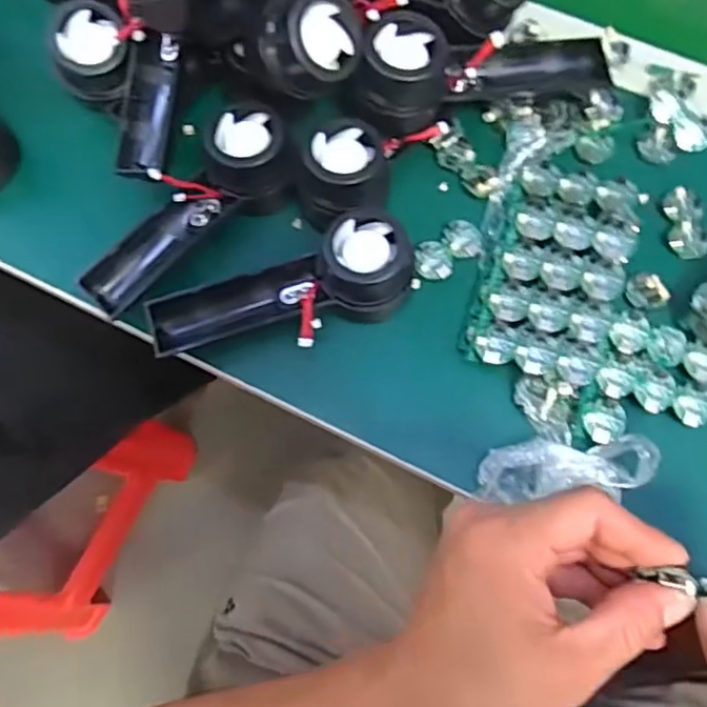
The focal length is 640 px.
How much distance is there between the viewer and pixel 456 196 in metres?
0.421

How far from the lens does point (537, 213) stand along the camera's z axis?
39.4 cm

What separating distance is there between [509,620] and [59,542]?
3.214ft

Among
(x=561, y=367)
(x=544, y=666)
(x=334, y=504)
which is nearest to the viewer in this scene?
(x=544, y=666)

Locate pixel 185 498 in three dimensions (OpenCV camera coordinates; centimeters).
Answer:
(-26.9, 23.2, 102.2)

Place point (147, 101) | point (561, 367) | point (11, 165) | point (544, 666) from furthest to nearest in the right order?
point (11, 165)
point (147, 101)
point (561, 367)
point (544, 666)

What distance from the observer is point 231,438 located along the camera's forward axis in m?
1.145

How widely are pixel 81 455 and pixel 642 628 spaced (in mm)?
544

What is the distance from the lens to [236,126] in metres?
0.395

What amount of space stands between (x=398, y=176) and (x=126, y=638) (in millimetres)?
886

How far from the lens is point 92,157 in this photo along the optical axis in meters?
0.474

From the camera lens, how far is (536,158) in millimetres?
408

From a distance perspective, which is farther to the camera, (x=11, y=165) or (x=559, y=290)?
(x=11, y=165)

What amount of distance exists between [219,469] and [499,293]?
0.861m

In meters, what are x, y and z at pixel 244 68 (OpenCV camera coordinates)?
(-0.067, -0.174, 0.391)

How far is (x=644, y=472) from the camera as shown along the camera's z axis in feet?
1.140

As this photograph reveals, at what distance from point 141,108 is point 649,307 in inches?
13.35

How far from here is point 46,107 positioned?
1.547 feet

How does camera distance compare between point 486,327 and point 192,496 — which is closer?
point 486,327

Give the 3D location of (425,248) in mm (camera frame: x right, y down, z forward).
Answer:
(46, -67, 405)

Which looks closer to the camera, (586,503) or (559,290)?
(586,503)

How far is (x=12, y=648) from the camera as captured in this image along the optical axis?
39.81 inches

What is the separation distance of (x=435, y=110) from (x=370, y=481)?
1.122 feet
